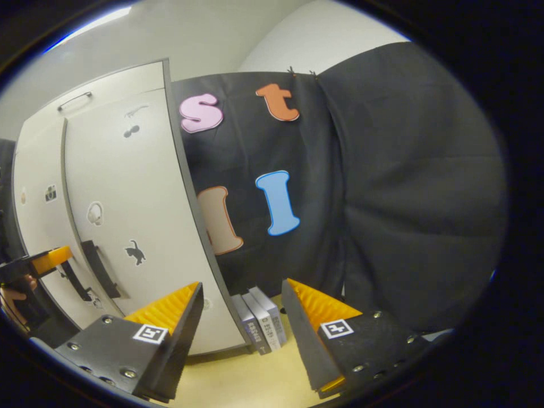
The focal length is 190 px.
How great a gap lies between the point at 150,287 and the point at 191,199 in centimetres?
23.0

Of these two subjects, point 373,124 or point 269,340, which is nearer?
point 269,340

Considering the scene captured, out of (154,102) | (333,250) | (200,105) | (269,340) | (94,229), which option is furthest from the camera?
(333,250)

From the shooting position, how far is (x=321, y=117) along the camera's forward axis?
82.8 centimetres

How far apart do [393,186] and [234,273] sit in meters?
0.779

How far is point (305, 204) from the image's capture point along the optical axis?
76.3 centimetres

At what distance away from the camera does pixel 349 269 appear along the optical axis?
0.820 m

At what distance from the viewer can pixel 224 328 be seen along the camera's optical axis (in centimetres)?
34.3

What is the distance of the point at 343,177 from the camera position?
83.7cm

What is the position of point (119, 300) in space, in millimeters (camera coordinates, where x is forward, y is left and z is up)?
(240, 323, -246)

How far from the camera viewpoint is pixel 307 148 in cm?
78.2

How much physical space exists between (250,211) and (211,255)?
386 mm

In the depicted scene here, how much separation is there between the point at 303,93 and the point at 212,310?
45.41 inches

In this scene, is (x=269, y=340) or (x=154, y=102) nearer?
(x=154, y=102)

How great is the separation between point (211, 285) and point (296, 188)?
0.546 m

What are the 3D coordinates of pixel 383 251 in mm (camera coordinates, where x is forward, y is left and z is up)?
(663, -496, -224)

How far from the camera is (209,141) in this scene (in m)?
0.666

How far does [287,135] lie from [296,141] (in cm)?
5.4

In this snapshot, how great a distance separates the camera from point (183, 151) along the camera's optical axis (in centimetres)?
30.4

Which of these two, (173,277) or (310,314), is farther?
(173,277)

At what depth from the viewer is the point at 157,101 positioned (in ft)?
0.920

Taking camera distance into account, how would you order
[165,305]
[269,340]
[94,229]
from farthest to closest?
1. [269,340]
2. [94,229]
3. [165,305]

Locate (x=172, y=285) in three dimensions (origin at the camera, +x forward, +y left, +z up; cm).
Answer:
(29.7, 19.6, -19.2)
